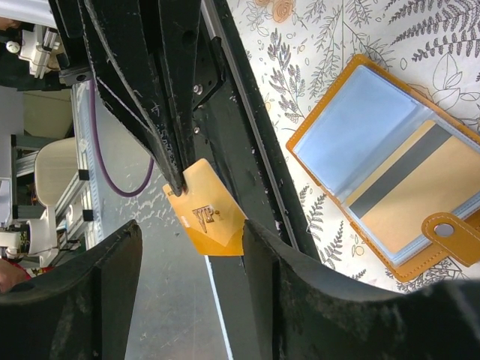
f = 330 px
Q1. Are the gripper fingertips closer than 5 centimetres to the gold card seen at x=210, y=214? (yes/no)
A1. Yes

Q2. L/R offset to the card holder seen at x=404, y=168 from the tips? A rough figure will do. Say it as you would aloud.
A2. Fifteen centimetres to the right

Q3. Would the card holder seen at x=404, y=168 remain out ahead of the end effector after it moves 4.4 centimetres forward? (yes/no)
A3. Yes

